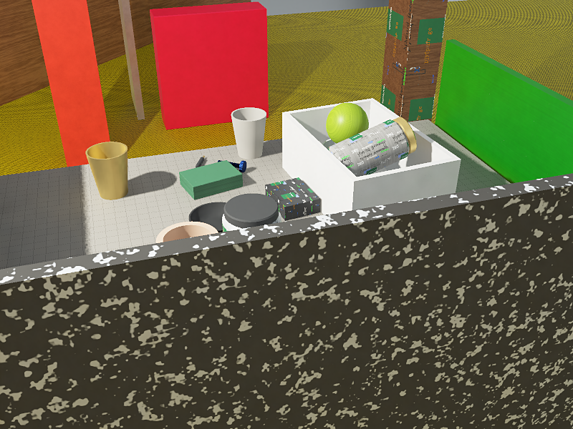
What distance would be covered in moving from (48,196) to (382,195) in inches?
24.63

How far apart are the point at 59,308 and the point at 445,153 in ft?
2.42

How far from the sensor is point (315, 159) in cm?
107.5

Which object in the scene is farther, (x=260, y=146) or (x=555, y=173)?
(x=260, y=146)

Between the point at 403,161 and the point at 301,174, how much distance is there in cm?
19.8

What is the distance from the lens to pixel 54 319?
475 mm

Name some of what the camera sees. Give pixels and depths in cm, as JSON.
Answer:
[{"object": "box", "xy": [294, 198], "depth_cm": 108.1}, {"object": "jar", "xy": [376, 147], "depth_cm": 102.5}, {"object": "cup", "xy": [249, 131], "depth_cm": 123.5}]

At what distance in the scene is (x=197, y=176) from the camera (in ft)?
3.79

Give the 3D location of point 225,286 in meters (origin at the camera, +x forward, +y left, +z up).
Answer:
(0.509, 0.051, -0.060)

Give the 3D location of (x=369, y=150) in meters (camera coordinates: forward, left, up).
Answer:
(1.023, -0.140, 0.108)

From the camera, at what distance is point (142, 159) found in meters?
1.27

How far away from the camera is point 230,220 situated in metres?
0.89

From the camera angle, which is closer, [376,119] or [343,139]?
[343,139]

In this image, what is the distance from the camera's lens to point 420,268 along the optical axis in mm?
568

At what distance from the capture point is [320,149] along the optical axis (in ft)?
3.43

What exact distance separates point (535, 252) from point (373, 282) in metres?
0.18

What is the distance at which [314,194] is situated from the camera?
1.09m

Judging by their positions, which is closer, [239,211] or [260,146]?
[239,211]
